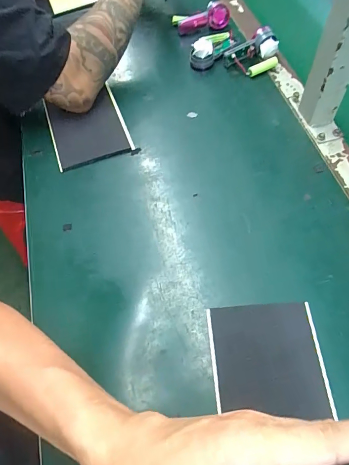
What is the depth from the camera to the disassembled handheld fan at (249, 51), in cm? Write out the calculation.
Edge pixels: (225, 67), (274, 34)
Physical span across the view ≈ 9.4 cm
Span in pixels = √((274 − 225)² + (67 − 34)²) = 59 px
Focal length ≈ 350 px
Distance = focal length × physical span / span in pixels = 350 × 9.4 / 59 = 55.8 cm
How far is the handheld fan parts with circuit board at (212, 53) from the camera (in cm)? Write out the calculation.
Edge pixels: (228, 31), (192, 68)
Physical span across the view ≈ 8.5 cm
Span in pixels = √((228 − 192)² + (68 − 31)²) = 52 px
Distance = focal length × physical span / span in pixels = 350 × 8.5 / 52 = 57.2 cm
